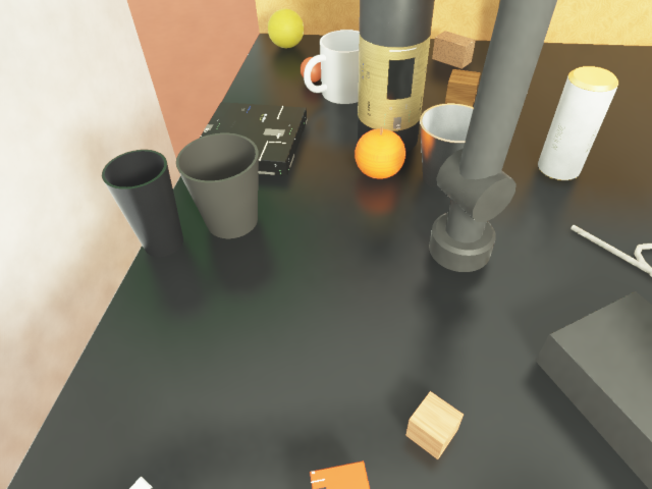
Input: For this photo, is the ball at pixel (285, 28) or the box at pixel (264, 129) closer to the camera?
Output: box
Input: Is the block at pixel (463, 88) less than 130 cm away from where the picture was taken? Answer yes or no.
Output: yes
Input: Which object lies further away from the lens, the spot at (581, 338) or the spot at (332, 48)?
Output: spot at (332, 48)
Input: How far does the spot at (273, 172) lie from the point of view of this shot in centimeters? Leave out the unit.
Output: 66.5
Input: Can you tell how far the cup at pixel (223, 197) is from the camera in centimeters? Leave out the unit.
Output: 52.8
